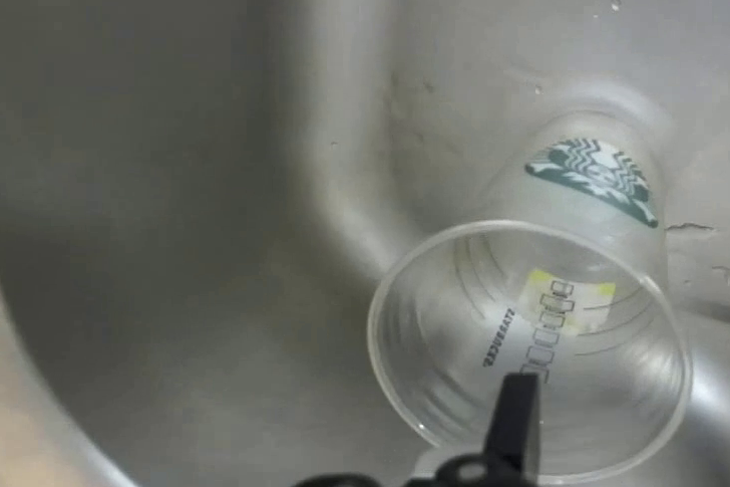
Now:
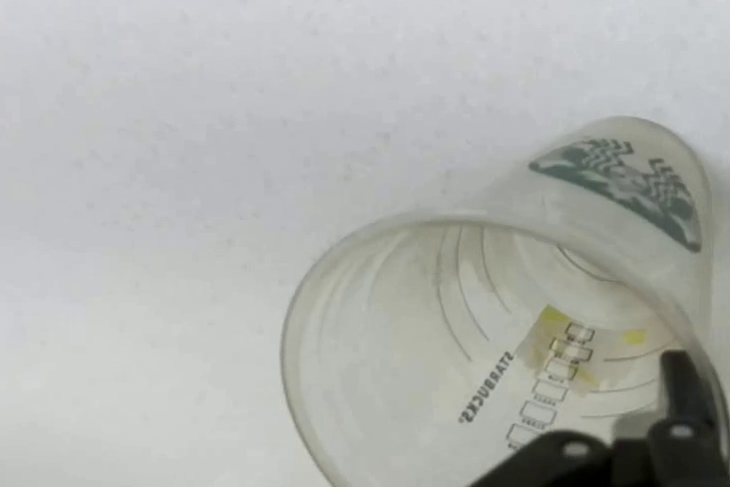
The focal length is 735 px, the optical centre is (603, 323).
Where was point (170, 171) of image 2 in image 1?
out of view
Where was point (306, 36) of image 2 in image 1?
out of view
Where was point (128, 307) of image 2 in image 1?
out of view
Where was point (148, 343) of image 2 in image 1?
out of view
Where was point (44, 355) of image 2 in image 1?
out of view
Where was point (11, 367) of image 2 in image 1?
out of view
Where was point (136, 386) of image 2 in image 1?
out of view
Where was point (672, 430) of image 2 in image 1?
on the gripper
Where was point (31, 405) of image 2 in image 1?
out of view
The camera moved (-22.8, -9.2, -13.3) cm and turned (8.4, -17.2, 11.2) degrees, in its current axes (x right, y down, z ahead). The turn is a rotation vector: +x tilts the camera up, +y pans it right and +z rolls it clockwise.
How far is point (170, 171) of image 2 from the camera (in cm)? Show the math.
Same point in image 1: out of view, so can't triangulate
Depth by eye ≈ 33.8 cm
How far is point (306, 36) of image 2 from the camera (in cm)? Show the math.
Same point in image 1: out of view, so can't triangulate
Depth by eye ≈ 28.3 cm
